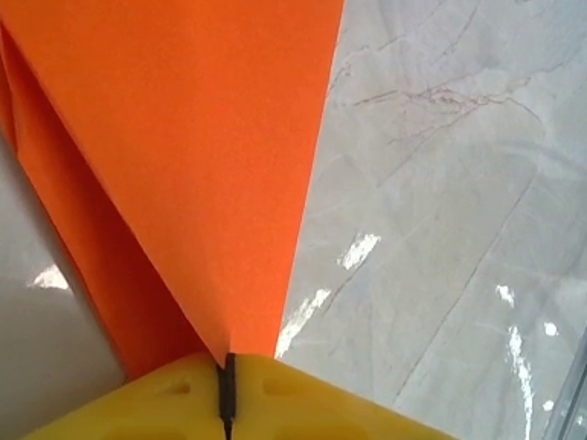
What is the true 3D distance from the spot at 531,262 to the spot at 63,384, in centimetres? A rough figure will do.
18

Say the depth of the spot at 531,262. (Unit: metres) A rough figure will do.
0.22

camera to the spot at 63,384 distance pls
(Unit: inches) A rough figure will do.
3

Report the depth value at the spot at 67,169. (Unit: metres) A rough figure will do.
0.08

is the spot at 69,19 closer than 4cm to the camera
No.

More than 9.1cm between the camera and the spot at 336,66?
Yes.

